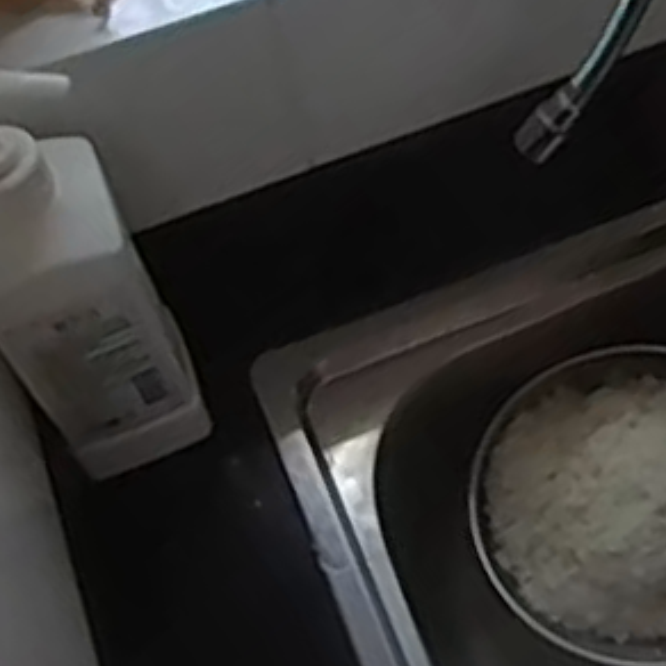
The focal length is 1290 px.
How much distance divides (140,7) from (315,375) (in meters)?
0.243

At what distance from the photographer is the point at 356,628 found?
70.2 cm

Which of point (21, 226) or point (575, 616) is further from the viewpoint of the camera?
point (575, 616)

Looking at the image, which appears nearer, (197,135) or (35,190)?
(35,190)

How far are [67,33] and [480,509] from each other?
39.2 cm

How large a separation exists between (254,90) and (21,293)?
0.186 m

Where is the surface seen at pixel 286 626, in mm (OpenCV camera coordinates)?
(-25, 160, 720)

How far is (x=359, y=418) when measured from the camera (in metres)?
0.779

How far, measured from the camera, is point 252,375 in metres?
0.781

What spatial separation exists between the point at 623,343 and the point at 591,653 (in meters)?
0.195

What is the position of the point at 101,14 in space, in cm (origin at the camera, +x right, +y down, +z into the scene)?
(-11.2, -15.5, 63.9)

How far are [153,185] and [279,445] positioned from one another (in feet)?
0.559

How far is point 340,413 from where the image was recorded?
0.777 metres

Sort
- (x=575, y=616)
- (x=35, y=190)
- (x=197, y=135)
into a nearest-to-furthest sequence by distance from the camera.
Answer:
(x=35, y=190) < (x=197, y=135) < (x=575, y=616)

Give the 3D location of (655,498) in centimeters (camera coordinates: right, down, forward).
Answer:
(19.0, 9.8, 74.8)

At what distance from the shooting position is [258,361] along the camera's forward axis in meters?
0.789

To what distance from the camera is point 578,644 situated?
2.551 feet

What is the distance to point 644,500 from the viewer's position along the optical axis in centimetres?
75.2

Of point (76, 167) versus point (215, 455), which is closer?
point (76, 167)

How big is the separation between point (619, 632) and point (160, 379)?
31.5cm

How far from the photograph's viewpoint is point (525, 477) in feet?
2.655

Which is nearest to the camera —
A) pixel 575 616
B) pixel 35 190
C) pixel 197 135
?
pixel 35 190

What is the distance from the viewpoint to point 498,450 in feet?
2.713
